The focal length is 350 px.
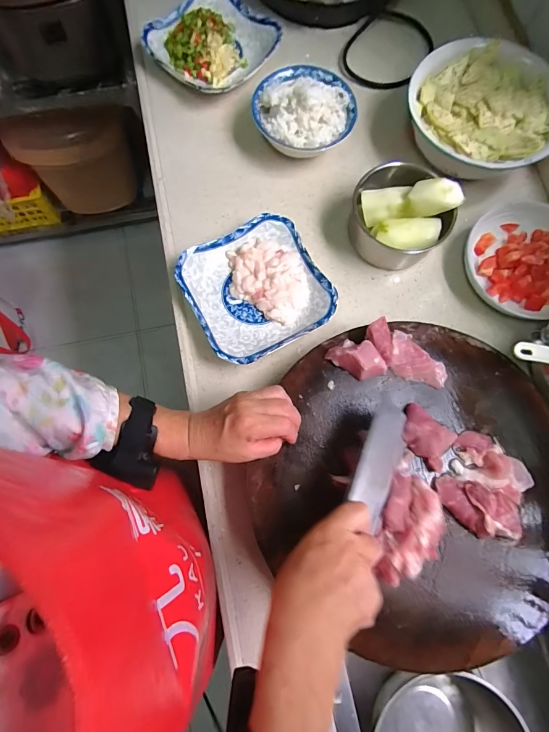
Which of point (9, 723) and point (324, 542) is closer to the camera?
point (9, 723)

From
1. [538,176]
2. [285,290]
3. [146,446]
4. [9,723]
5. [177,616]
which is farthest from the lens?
[538,176]

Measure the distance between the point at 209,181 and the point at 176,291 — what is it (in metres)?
0.20

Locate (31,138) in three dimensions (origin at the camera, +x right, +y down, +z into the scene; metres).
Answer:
(-0.725, -0.673, 1.024)

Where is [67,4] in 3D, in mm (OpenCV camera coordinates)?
(-445, -773, 754)

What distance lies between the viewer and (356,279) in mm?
518

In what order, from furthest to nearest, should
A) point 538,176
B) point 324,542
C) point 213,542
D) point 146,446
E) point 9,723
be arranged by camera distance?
point 538,176
point 213,542
point 146,446
point 324,542
point 9,723

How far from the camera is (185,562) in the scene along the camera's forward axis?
10.56 inches

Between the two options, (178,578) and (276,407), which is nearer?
(178,578)

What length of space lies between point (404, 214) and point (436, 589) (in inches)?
18.43

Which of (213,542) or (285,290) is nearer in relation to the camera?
(213,542)

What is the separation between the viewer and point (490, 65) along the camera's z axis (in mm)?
557

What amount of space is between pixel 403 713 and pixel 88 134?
1.57 metres

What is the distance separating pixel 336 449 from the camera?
403 millimetres

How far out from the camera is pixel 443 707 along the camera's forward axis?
557 millimetres

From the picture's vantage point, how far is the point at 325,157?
0.57 metres

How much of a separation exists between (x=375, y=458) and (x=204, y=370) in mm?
245

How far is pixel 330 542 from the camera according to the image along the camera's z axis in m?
0.29

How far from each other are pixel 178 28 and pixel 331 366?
608mm

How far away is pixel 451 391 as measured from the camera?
43.6 cm

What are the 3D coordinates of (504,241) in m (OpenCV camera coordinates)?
(0.333, -0.179, 0.531)

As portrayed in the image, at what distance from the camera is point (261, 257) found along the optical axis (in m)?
0.48

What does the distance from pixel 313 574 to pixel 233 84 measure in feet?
2.29
